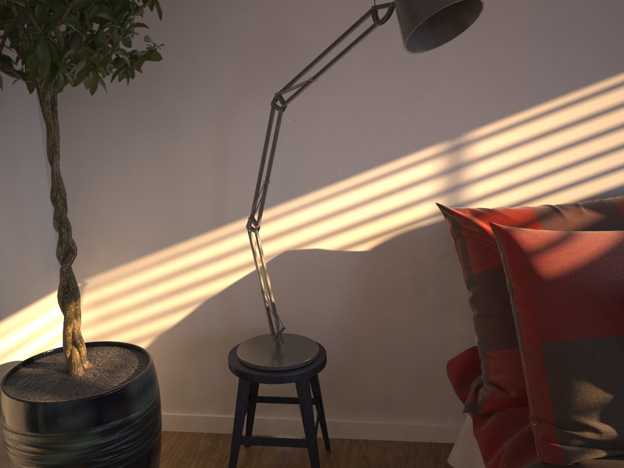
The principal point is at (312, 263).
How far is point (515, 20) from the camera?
176 centimetres

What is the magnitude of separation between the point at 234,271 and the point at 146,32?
90 cm

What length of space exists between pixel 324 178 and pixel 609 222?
93 cm

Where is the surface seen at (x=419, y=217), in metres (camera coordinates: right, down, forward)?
(0.39, -0.17, 1.95)

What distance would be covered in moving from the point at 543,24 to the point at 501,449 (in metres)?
1.33

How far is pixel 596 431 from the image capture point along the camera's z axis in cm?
123

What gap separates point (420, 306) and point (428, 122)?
0.67 metres

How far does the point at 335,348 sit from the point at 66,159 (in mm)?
1242

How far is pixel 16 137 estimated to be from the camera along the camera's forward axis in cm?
185

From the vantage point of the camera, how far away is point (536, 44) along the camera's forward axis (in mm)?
1769

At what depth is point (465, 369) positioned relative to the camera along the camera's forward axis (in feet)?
5.98

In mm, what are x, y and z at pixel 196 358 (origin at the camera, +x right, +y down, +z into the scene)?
(-464, 381, 2168)

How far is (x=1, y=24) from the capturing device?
1167 millimetres

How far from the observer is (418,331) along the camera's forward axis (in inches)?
80.9

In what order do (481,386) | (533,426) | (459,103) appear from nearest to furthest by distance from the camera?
(533,426)
(481,386)
(459,103)

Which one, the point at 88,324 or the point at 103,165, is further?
the point at 88,324

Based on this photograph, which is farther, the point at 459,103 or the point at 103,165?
the point at 103,165

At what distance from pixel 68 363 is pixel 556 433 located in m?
1.32

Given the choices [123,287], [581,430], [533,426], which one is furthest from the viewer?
[123,287]

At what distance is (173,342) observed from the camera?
216cm

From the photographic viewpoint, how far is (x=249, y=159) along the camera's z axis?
1.95m

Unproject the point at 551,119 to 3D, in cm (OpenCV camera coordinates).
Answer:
(81, -49, 182)

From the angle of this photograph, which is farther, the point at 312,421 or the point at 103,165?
the point at 103,165
